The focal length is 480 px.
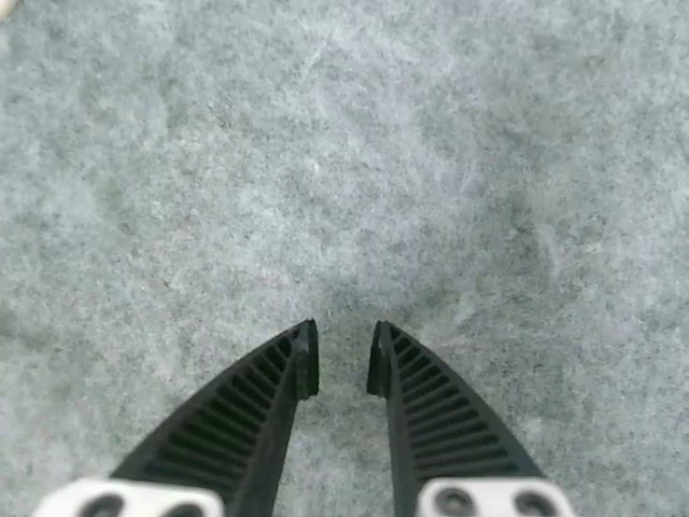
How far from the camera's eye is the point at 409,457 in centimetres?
9.2

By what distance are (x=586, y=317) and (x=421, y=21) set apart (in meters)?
0.111

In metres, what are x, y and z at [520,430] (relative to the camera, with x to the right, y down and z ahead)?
(0.052, 0.054, 0.153)

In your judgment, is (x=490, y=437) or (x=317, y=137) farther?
(x=317, y=137)

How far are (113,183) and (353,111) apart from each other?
0.249 feet

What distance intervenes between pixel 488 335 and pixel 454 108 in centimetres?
7.5

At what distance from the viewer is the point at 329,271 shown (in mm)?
150

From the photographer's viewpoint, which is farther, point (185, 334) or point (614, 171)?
point (614, 171)

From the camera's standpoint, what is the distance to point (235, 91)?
0.151 metres

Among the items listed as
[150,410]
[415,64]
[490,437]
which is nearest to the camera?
[490,437]

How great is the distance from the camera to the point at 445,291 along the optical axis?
0.154m

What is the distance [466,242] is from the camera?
6.17 inches

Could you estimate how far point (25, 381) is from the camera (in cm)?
13.4

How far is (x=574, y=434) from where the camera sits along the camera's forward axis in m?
0.155

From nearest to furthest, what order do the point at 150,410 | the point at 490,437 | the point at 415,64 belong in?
the point at 490,437 < the point at 150,410 < the point at 415,64

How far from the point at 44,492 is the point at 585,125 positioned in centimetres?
19.9

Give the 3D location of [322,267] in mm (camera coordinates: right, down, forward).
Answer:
(-10, 3, 150)

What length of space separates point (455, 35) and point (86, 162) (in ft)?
0.403

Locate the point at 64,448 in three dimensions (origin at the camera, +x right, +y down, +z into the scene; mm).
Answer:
(-80, 52, 134)

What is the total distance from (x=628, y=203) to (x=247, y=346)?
134 mm

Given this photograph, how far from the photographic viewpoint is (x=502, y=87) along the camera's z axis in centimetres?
16.2

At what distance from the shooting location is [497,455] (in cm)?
9.1

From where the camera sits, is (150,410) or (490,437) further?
(150,410)
